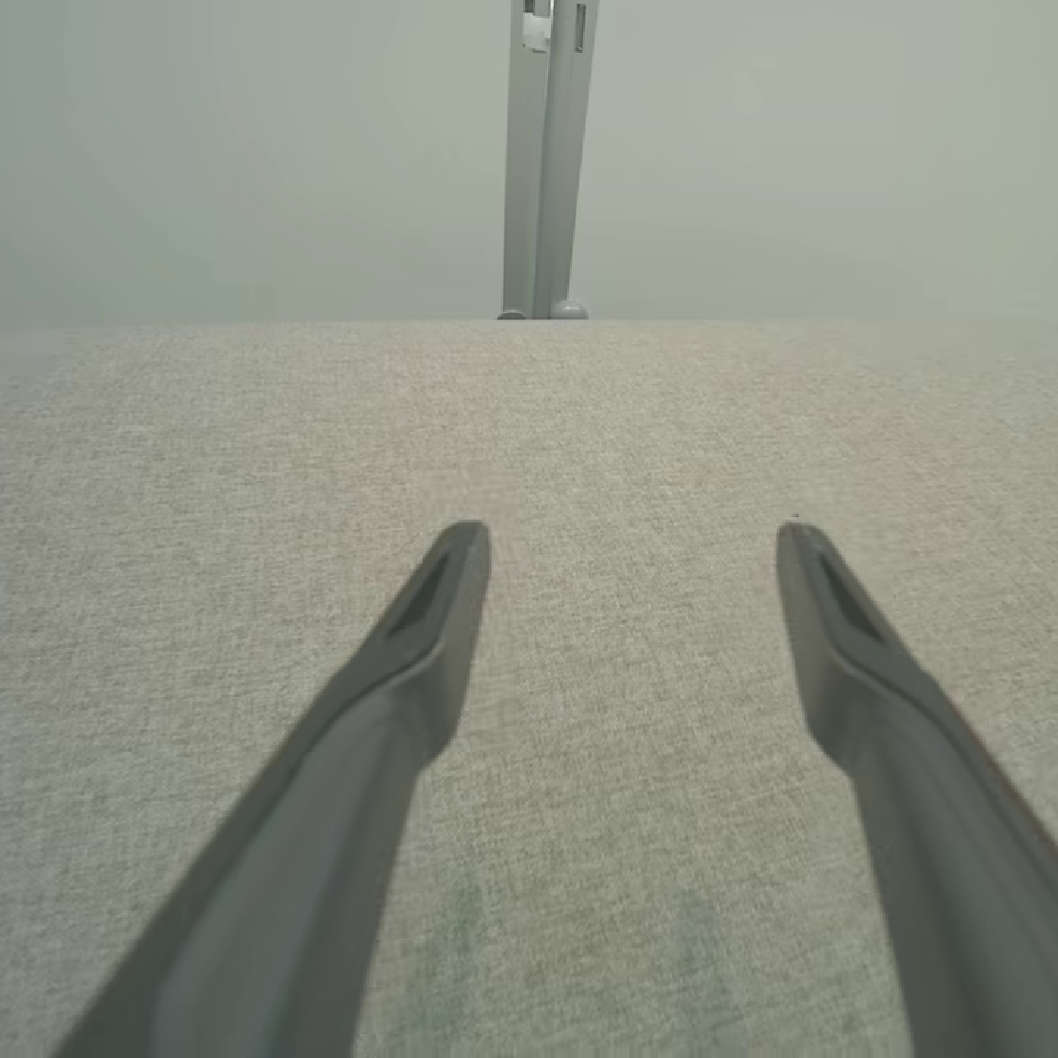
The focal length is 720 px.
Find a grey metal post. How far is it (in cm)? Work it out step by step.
Position in the image: (557, 153)
Opposite edges: (505, 158), (582, 161)
Size in pixels = √((582 - 505)² + (161 - 158)²) = 77 px
Actual size ≈ 7.1 cm
Distance = focal length · actual size / size in pixels = 720 · 7.1 / 77 = 66.4 cm
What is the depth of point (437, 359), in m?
0.335
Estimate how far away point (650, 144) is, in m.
0.672
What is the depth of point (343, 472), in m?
0.245
